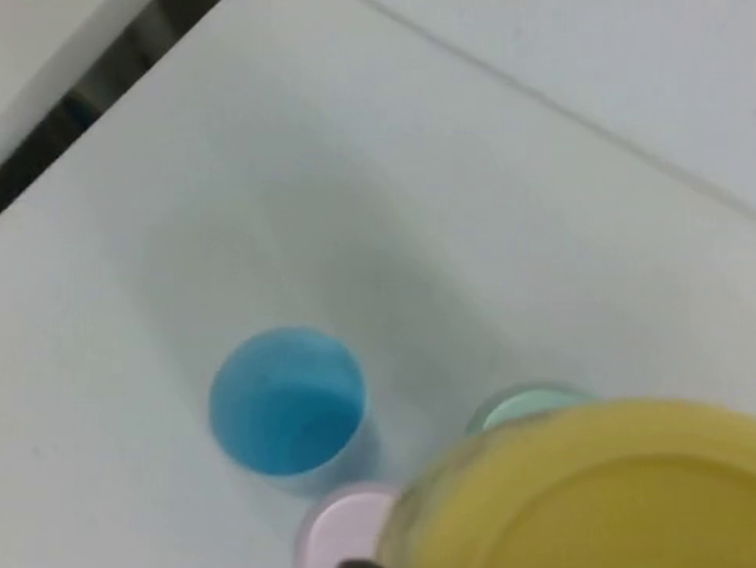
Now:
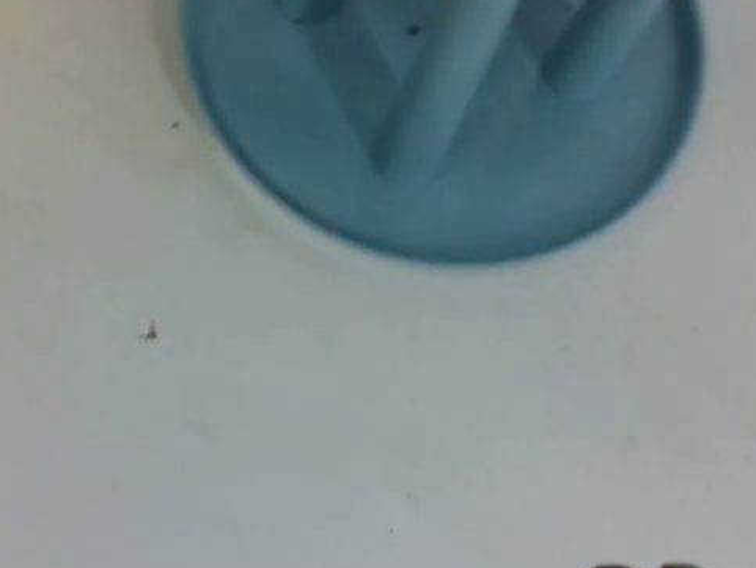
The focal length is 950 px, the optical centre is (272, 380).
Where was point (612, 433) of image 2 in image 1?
out of view
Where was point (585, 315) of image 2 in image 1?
out of view
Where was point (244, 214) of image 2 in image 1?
out of view
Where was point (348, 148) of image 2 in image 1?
out of view
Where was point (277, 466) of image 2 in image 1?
out of view
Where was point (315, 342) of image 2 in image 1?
out of view
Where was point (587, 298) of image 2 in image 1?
out of view
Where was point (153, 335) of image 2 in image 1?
out of view
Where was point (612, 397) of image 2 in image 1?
out of view
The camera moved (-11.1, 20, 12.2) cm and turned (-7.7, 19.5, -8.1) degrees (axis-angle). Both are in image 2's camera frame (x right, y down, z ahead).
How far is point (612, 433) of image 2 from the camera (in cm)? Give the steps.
Same point in image 1: out of view, so can't triangulate
Estimated depth ≈ 32.0 cm
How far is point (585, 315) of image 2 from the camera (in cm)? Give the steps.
Same point in image 1: out of view, so can't triangulate
Estimated depth ≈ 33.1 cm
